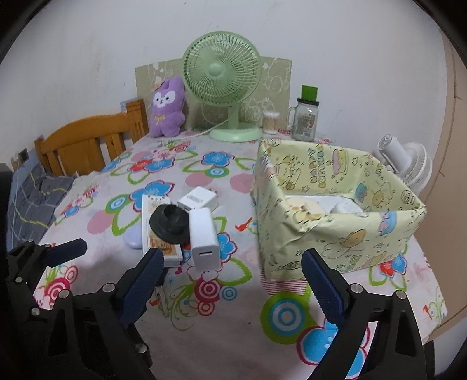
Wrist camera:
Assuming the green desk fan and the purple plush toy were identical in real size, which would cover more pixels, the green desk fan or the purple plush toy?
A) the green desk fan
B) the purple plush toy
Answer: A) the green desk fan
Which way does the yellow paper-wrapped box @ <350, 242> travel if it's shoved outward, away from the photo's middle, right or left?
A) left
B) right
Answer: B) right
